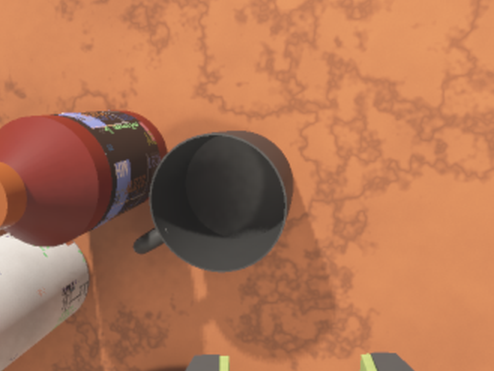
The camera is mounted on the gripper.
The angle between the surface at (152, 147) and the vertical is 0 deg.
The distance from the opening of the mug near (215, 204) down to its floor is 5 cm.
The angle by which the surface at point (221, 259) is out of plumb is 2 deg.
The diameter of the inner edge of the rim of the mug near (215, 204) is 7 cm.
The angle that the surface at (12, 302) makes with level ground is 90 deg.
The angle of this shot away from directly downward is 15 deg.
